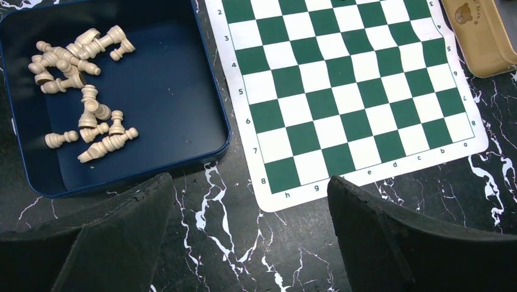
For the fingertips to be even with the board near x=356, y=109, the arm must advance one hundred seventy-five millimetres.
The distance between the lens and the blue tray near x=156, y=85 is three hundred eleven millimetres.
